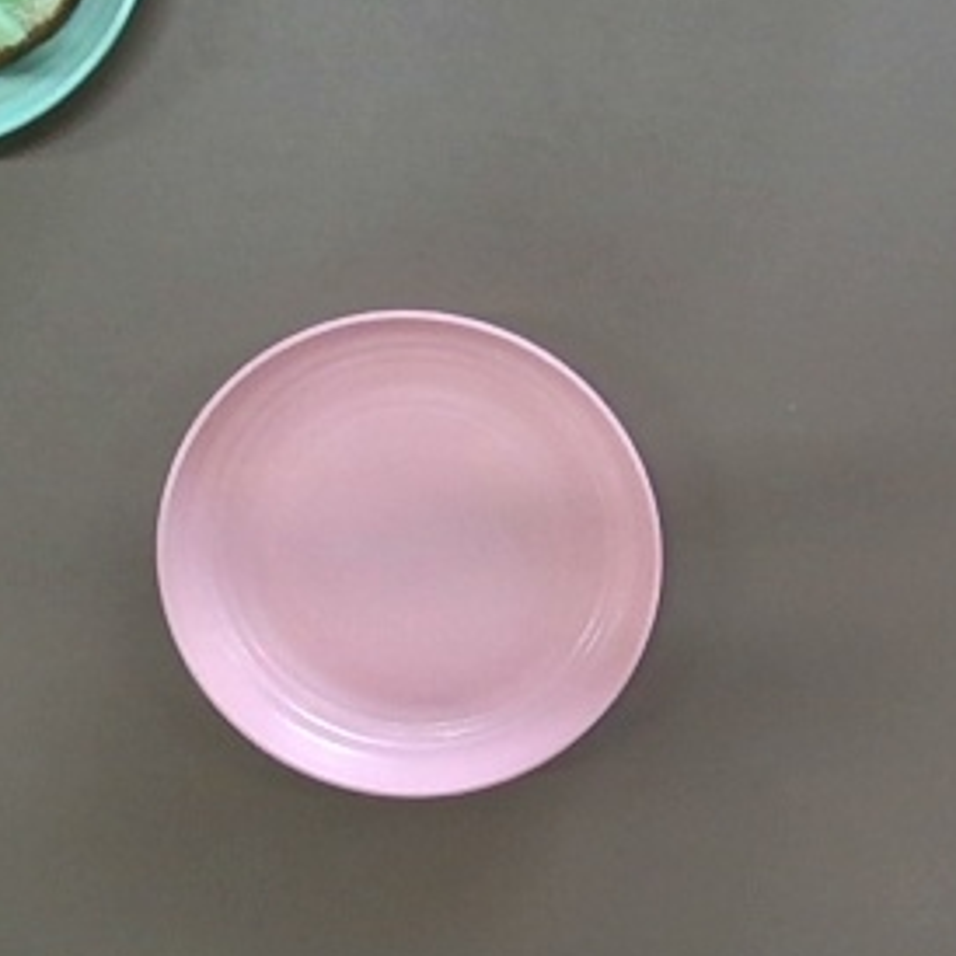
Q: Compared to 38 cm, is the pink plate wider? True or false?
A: False
